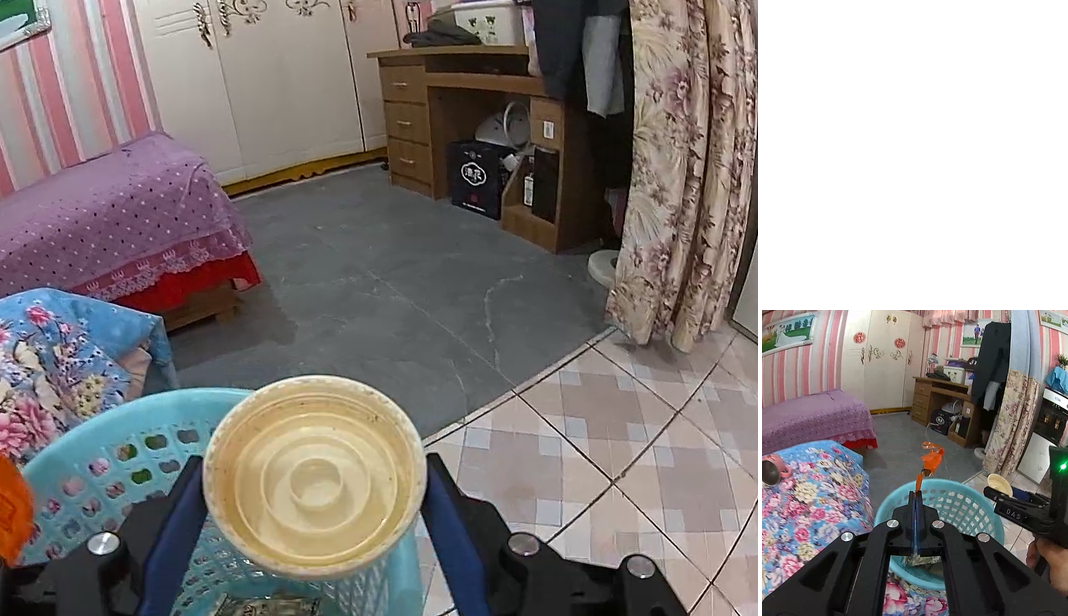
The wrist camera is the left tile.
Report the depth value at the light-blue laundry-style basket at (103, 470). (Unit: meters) 0.224
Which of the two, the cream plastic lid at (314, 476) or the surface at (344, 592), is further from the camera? surface at (344, 592)
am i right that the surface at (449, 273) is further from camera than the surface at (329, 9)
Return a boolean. false
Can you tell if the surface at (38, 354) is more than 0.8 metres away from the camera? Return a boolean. false
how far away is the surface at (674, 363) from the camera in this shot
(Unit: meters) 0.940
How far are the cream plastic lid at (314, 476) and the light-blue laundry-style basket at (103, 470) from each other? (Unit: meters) 0.211
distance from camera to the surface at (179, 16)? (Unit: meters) 1.736
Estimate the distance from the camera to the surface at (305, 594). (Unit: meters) 0.305
